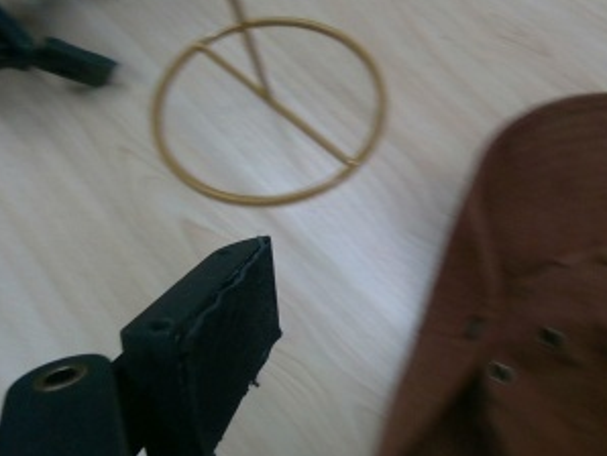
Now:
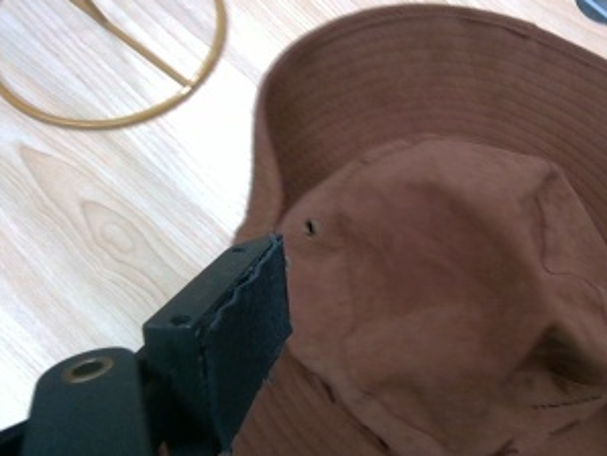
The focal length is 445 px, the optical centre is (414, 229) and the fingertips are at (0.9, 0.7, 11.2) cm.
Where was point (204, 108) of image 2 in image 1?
[367, 189]
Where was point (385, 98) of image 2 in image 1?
[571, 187]
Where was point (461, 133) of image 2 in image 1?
out of view
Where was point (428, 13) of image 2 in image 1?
out of view
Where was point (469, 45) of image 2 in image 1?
out of view
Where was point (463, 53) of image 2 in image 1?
out of view
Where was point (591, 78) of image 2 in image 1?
out of view
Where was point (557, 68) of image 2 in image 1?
out of view
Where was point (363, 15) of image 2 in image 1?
[562, 102]
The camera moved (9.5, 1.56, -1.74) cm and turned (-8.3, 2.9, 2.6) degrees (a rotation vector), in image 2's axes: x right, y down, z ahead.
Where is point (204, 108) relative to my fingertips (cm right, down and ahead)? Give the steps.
In image 1: (367, 189)
Lens distortion: small
Without the rotation = (367, 189) rotated by (8.3, -2.9, -2.6) degrees = (339, 125)
Disparity in x = 339 - 204 = 135 px
Pixels from centre = 339 - 414 = -75 px
Depth = (focal length × move right - pixels from centre × move ahead) / disparity = (445 × 9.5 - (-75) × (-1.74)) / 135 = (4227.5 - 130.5) / 135 = 4097 / 135 = 30.3 cm
Right of the camera ≈ -14.5 cm
Down from the camera ≈ -8.3 cm
From the fingertips = (right, down, depth) - fingertips = (-14.5, -8.3, 30.3) - (0.9, 0.7, 11.2) = (-15.4, -9.0, 19.1) cm
Between the fingers? no
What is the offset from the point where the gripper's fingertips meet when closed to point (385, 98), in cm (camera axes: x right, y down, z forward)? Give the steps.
In image 1: (571, 187)
Lens distortion: small
Without the rotation = (571, 187) rotated by (8.3, -2.9, -2.6) degrees = (546, 115)
Disparity in x = 546 - 385 = 161 px
Pixels from centre = 546 - 414 = 132 px
Depth = (focal length × move right - pixels from centre × move ahead) / disparity = (445 × 9.5 - 132 × (-1.74)) / 161 = (4227.5 - (-229.68)) / 161 = 4457.18 / 161 = 27.7 cm
Right of the camera = (x - centre x) × depth / focal length = (385 - 414) × 27.7 / 445 = -1.8 cm
Down from the camera = (y - centre y) × depth / focal length = (98 - 229) × 27.7 / 445 = -8.2 cm
From the fingertips = (right, down, depth) - fingertips = (-1.8, -8.2, 27.7) - (0.9, 0.7, 11.2) = (-2.7, -8.9, 16.5) cm
Between the fingers? no
